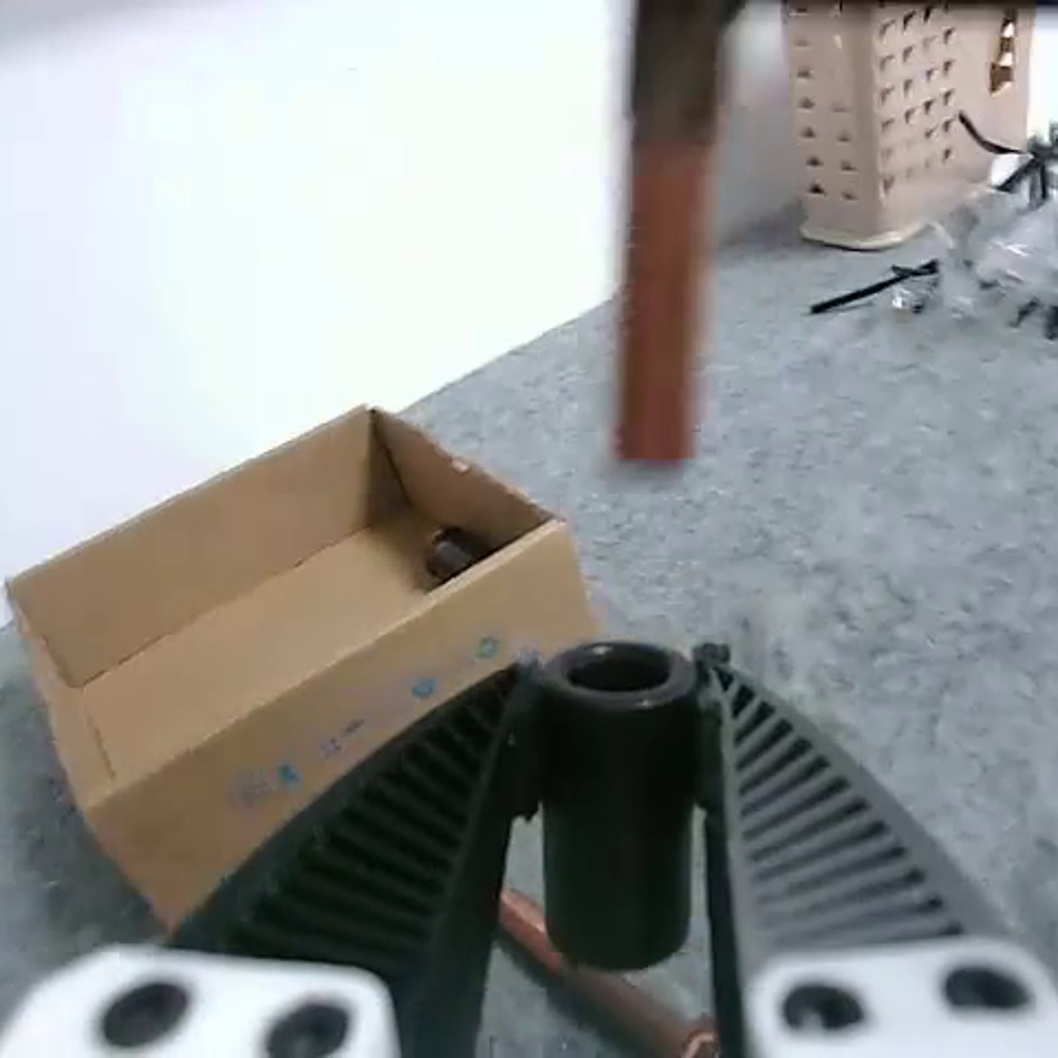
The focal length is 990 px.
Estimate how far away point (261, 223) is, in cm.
45.8
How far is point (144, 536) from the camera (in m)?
0.376
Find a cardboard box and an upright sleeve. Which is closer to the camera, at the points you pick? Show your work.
Cardboard box: at (329, 730), depth ≈ 28.0 cm
Upright sleeve: at (618, 838), depth ≈ 12.0 cm
Comparison: 12.0 < 28.0
Closer to the camera: upright sleeve
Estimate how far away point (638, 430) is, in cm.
9.9
